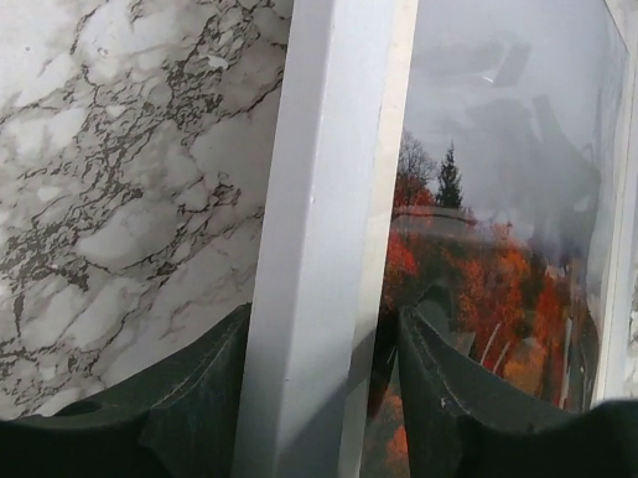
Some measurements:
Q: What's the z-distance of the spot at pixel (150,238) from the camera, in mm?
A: 206
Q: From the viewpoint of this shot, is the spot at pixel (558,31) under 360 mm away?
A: Yes.
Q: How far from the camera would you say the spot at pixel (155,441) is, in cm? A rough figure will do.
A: 7
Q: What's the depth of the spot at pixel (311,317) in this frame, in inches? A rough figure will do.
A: 5
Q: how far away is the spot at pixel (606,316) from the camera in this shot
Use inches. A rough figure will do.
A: 13
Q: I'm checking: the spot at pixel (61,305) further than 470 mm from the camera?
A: No.
